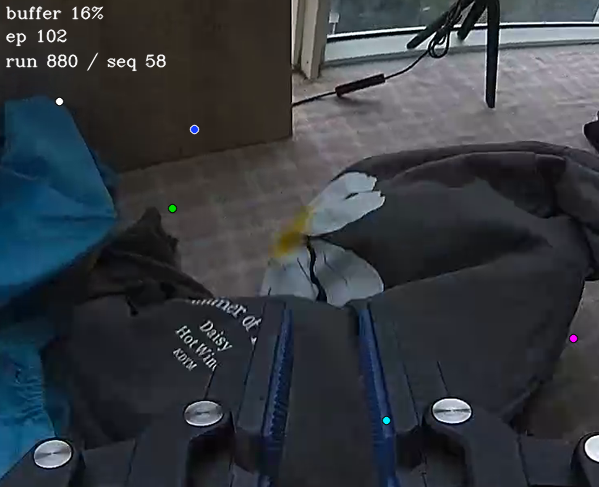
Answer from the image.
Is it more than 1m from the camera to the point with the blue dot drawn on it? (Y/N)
N

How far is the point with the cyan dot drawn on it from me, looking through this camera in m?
0.091m

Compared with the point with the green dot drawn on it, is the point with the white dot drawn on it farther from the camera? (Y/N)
N

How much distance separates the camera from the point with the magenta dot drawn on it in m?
0.451m

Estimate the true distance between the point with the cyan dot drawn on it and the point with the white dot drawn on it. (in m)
0.470m

